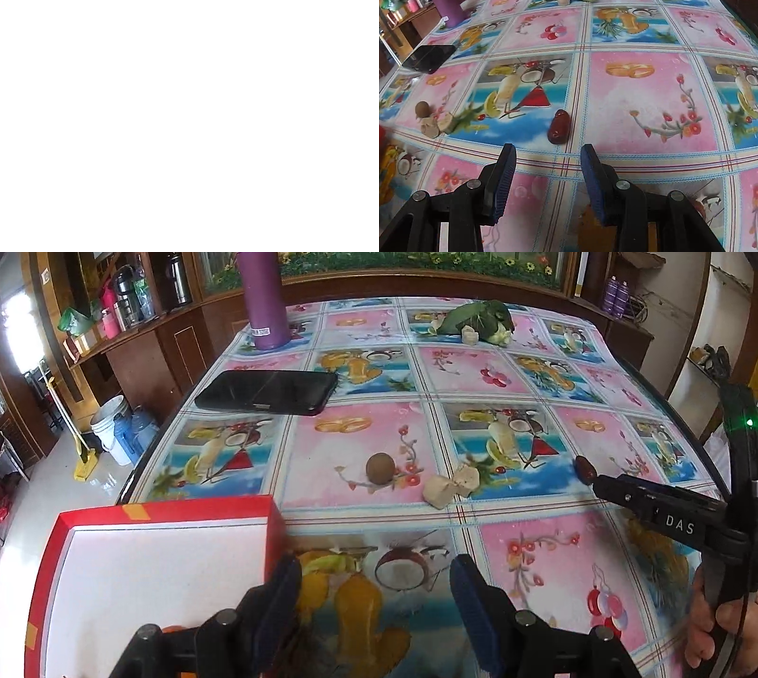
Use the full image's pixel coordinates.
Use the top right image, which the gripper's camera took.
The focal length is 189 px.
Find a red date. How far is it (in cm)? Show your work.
Location: (559, 127)
Opposite edges: (550, 123), (570, 131)
Size in the image = sqrt((570 - 550)^2 + (131 - 123)^2) = 22 px
Real size: about 1.7 cm
Depth = focal length * real size / size in the image = 189 * 1.7 / 22 = 14.6 cm
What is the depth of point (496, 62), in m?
0.255
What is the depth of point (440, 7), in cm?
40.4
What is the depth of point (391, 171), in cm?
17.3
